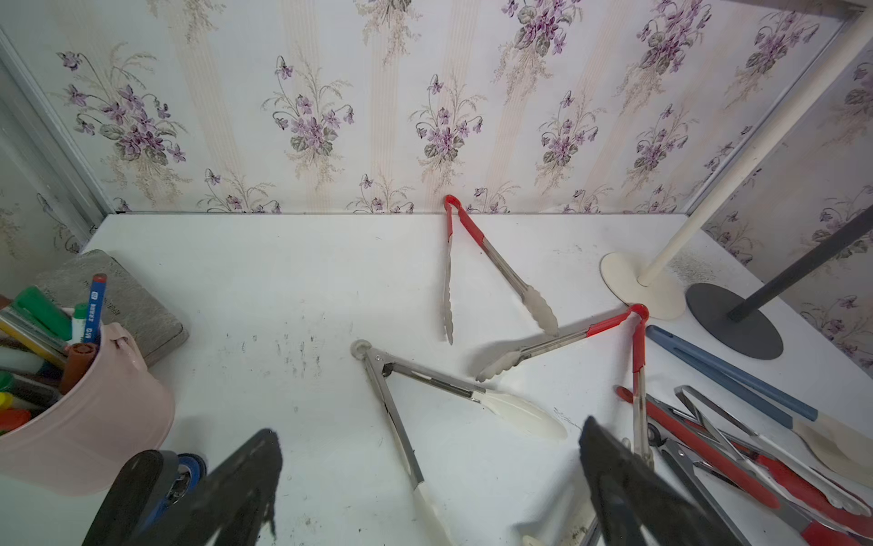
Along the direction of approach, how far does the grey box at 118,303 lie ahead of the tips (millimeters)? It's 210 millimeters.
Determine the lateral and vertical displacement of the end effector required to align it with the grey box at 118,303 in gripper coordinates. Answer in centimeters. Move the gripper 32.8 centimeters left and 8.7 centimeters down.
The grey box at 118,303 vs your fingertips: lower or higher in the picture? In the picture, the grey box at 118,303 appears higher than the fingertips.
